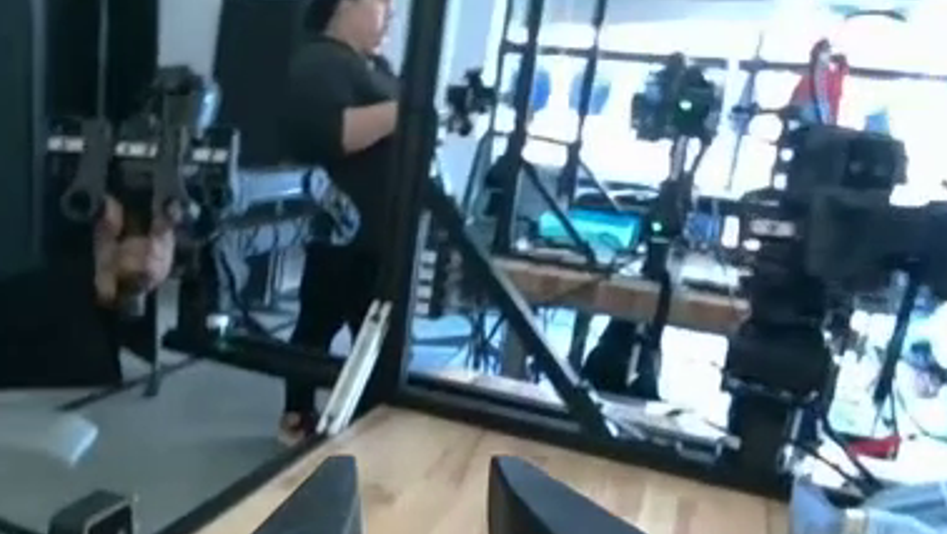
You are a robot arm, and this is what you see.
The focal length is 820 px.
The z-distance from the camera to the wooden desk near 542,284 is 187.2 cm.
